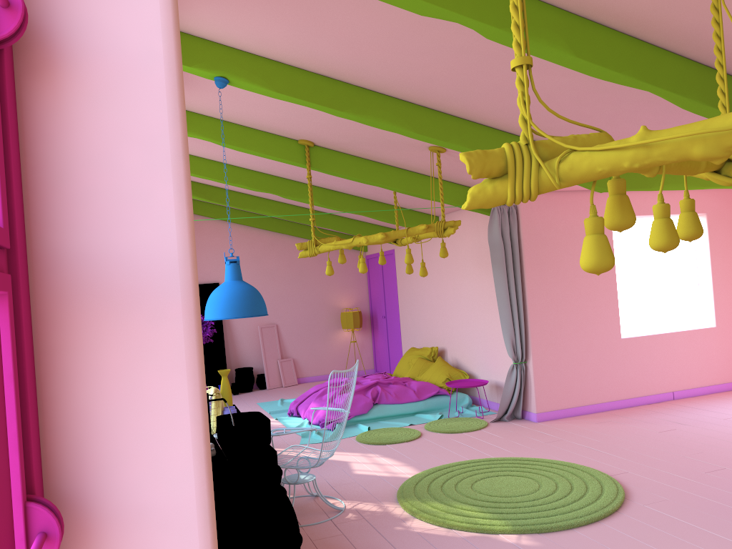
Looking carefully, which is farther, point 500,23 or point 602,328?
point 602,328

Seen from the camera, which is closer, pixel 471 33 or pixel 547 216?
pixel 471 33

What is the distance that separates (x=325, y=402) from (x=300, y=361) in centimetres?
420

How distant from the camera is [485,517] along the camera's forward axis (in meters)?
4.81

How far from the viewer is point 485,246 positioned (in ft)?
29.3

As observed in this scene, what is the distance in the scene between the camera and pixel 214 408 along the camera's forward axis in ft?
16.2

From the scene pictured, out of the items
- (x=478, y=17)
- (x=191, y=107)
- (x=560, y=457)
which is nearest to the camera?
(x=478, y=17)

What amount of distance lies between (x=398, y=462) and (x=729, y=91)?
4508 mm

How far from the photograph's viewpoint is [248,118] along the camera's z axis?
22.9 feet

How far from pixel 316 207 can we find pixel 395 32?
6810 millimetres

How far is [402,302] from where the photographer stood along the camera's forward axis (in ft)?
39.2

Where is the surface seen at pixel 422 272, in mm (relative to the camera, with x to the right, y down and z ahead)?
(663, -106, 7392)

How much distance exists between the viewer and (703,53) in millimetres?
4118

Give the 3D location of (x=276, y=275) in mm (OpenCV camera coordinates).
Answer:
(-1853, -129, 13096)

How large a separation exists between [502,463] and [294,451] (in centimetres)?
255

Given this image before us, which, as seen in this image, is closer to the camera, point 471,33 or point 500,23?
point 500,23

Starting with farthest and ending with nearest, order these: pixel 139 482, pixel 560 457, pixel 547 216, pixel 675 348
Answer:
1. pixel 675 348
2. pixel 547 216
3. pixel 560 457
4. pixel 139 482

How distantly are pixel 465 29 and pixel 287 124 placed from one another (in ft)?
10.1

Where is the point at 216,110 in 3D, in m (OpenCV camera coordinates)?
(-1.63, -1.87, 6.91)

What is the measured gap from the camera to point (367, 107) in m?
5.62

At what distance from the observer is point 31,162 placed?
77 centimetres

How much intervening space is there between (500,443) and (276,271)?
7143 millimetres

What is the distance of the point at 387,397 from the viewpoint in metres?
9.02
